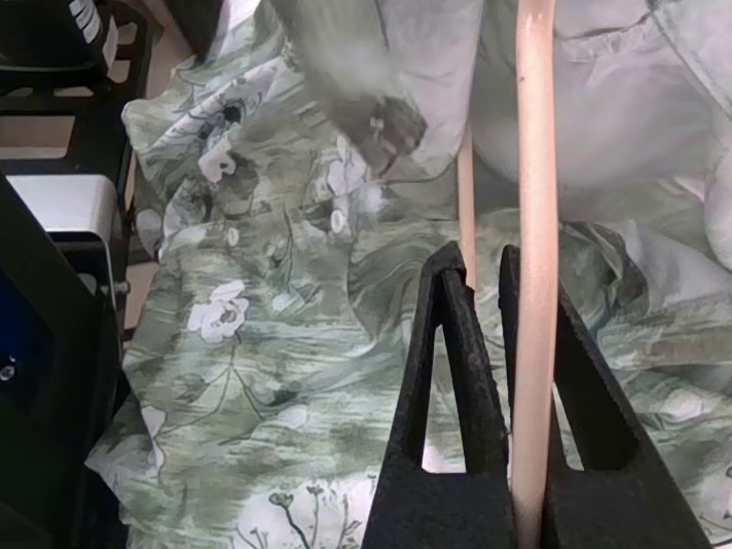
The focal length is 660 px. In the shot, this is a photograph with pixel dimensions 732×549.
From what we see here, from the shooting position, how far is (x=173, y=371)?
40.8 cm

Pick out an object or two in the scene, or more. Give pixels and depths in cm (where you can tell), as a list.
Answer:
- hanger (537, 187)
- shirt (272, 372): 38.2 cm

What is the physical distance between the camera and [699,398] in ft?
0.904

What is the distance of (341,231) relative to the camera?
414 mm

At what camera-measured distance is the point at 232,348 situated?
404 millimetres

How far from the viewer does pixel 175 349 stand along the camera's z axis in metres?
0.422

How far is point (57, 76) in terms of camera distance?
56.7 centimetres

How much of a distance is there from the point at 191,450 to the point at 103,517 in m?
0.120

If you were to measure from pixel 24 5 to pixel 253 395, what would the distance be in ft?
1.165

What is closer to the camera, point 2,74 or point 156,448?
point 156,448

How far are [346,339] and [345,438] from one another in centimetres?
5.8

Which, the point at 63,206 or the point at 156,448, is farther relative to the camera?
the point at 63,206

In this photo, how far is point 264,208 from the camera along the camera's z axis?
0.440 meters

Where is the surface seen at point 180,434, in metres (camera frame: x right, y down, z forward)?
(-0.100, 0.087, 0.369)

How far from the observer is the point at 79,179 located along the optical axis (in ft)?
1.655

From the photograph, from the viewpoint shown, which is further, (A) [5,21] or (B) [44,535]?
(A) [5,21]

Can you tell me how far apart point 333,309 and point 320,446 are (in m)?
0.083

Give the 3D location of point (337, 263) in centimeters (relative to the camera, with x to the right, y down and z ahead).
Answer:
(-1.6, -0.7, 40.4)
